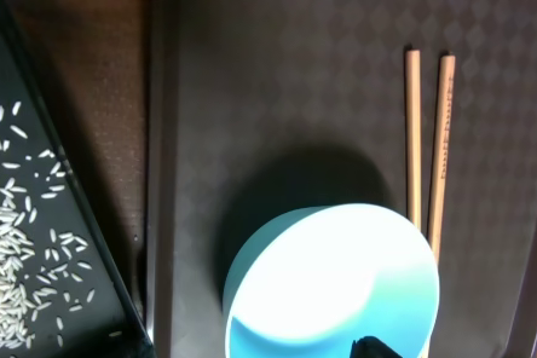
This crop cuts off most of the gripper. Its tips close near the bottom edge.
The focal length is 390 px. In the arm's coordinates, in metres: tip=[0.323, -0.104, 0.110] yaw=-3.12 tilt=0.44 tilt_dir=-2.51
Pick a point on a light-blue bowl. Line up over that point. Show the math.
Light-blue bowl: at (333, 278)
Going straight down, the gripper lands at: (168, 239)
Offset right in the picture ≈ 0.097 m
Offset up in the picture ≈ -0.033 m
Picture right, in the arm's axes = (cos(yaw), sin(yaw)) = (cos(-3.12), sin(-3.12)) = (-1.000, -0.022)
Picture up, in the arm's axes = (-sin(yaw), cos(yaw)) = (0.022, -1.000)
Move = offset right × picture right + offset up × picture up = 0.097 × (-1.000, -0.022) + (-0.033) × (0.022, -1.000) = (-0.098, 0.031) m
Goal = tip + move = (0.323, -0.104) + (-0.098, 0.031) = (0.225, -0.073) m
Distance to move = √((-0.098)² + 0.031²) = 0.103 m
Lined up to begin with (within 0.02 m)? 0.103 ≥ 0.02, so no
